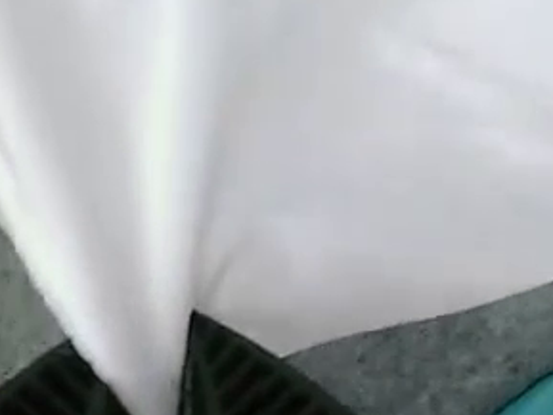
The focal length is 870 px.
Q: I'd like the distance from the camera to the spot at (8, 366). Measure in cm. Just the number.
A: 24.7
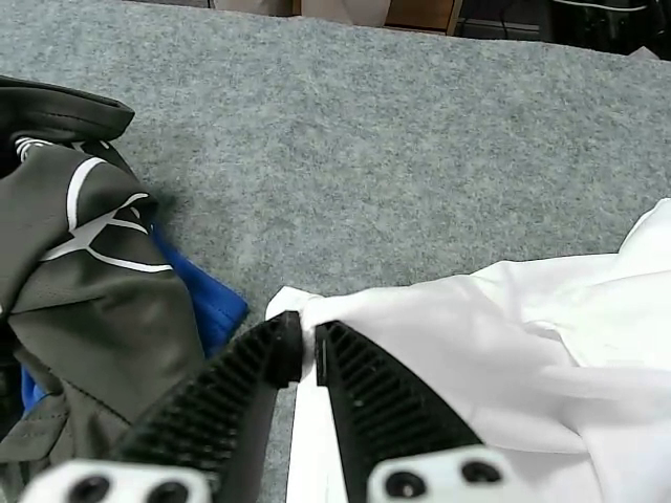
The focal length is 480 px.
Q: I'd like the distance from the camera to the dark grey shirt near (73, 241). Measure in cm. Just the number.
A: 21.9
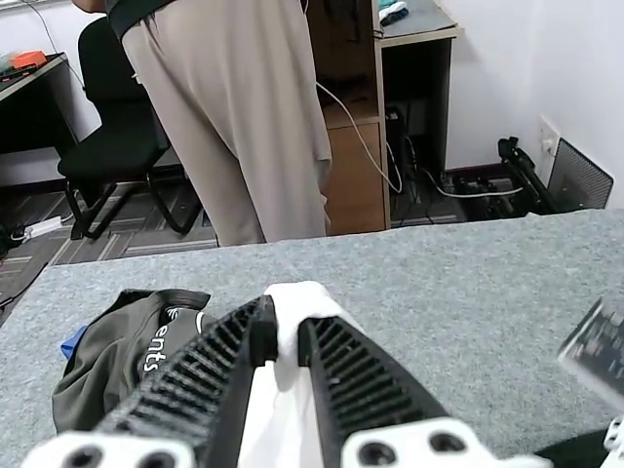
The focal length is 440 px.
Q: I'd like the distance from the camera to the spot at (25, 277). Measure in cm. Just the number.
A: 193.5
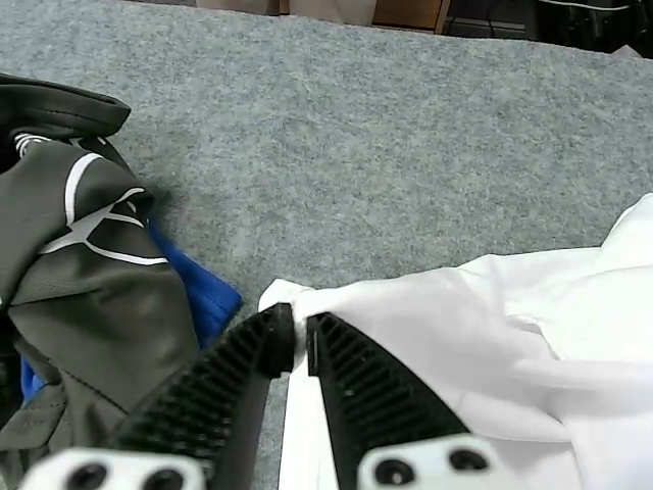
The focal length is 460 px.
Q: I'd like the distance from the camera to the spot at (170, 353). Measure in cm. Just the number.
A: 22.5
